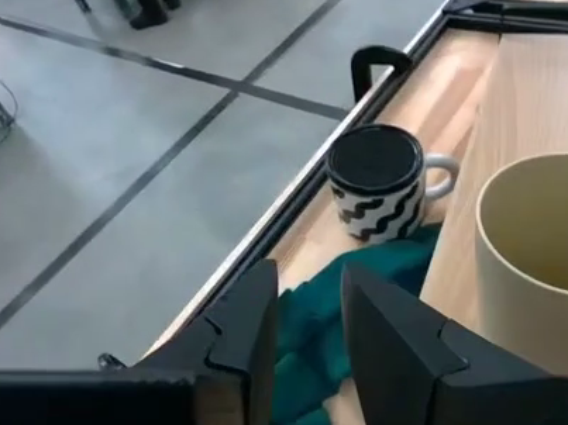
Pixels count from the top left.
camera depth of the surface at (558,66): 0.44 m
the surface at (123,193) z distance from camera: 2.06 m
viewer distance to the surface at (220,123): 2.20 m
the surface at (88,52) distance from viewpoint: 3.07 m
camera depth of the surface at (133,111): 2.47 m
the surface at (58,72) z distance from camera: 2.99 m
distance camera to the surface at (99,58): 2.98 m
